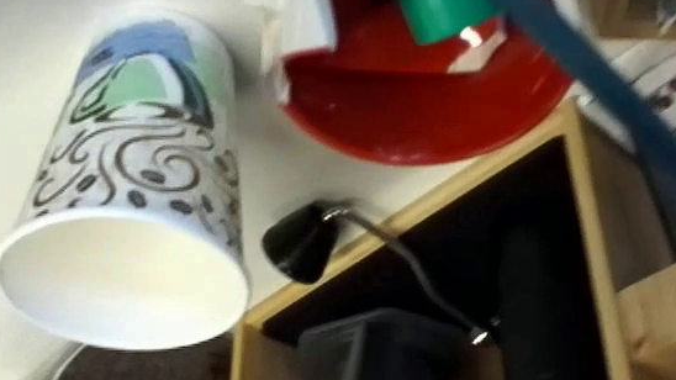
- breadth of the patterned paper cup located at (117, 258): 7 cm
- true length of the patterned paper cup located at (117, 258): 12 cm
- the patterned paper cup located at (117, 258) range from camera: 35 cm
